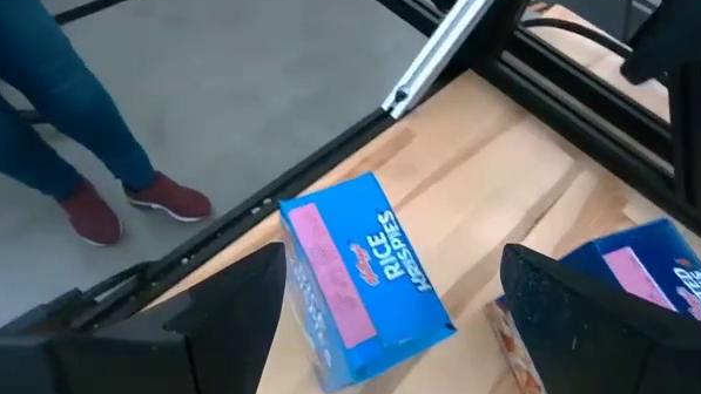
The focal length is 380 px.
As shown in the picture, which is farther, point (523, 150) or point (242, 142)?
point (242, 142)

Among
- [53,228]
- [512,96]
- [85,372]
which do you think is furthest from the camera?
[53,228]

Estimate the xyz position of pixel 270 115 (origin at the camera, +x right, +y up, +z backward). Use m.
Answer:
(-0.263, 0.270, -1.257)

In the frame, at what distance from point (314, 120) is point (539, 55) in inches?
37.90

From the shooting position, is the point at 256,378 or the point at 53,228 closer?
the point at 256,378

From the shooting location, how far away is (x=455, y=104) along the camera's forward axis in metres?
0.341

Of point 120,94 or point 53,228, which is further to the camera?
point 120,94

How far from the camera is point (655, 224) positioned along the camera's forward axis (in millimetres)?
153

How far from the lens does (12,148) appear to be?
71.9 centimetres

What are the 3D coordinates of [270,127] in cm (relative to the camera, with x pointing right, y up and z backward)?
(-25.8, 22.7, -123.3)

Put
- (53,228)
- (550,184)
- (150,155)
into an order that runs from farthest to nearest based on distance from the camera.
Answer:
(150,155), (53,228), (550,184)

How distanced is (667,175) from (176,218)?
1.016 metres

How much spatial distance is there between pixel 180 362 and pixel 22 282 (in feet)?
3.765

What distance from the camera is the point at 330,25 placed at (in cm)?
151.5

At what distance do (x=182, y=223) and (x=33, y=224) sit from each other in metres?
0.361

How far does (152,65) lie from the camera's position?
1313 millimetres

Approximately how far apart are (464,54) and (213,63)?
120.6 centimetres

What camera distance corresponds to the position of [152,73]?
4.251ft

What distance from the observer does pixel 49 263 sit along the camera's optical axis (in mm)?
934

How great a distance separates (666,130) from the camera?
0.322 metres

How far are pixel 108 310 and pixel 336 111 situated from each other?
113.1cm

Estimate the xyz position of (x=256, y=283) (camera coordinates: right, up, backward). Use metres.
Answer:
(-0.020, -0.019, -0.083)

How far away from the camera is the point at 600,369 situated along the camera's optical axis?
0.221ft
